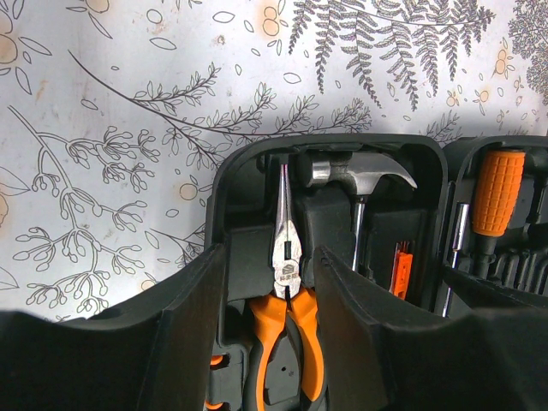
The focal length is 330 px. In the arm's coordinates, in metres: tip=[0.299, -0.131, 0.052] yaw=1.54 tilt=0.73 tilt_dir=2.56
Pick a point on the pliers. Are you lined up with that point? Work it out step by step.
Pliers: pixel (286, 274)
Spot straight below the gripper: (254, 240)
Offset right in the image ≈ 0.021 m
Offset up in the image ≈ -0.024 m
Image right, in the arm's axes = (cos(yaw), sin(yaw)) = (cos(1.54), sin(1.54)) = (0.031, 1.000)
Image up, in the arm's axes = (-sin(yaw), cos(yaw)) = (-1.000, 0.031)
Move = offset right × image right + offset up × image up = 0.021 × (0.031, 1.000) + (-0.024) × (-1.000, 0.031) = (0.025, 0.020) m
Goal = tip + move = (0.299, -0.131) + (0.025, 0.020) = (0.324, -0.111) m
Length of the move = √(0.025² + 0.020²) = 0.032 m
Lined up (within 0.02 m)? 0.032 ≥ 0.02, so no
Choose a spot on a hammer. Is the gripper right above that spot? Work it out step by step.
Hammer: pixel (360, 171)
Spot straight below the gripper: (254, 240)
Offset right in the image ≈ 0.062 m
Offset up in the image ≈ 0.030 m
Image right, in the arm's axes = (cos(yaw), sin(yaw)) = (cos(1.54), sin(1.54)) = (0.031, 1.000)
Image up, in the arm's axes = (-sin(yaw), cos(yaw)) = (-1.000, 0.031)
Move = offset right × image right + offset up × image up = 0.062 × (0.031, 1.000) + 0.030 × (-1.000, 0.031) = (-0.028, 0.063) m
Goal = tip + move = (0.299, -0.131) + (-0.028, 0.063) = (0.271, -0.068) m
Length of the move = √((-0.028)² + 0.063²) = 0.069 m
Lined up (within 0.02 m)? 0.069 ≥ 0.02, so no
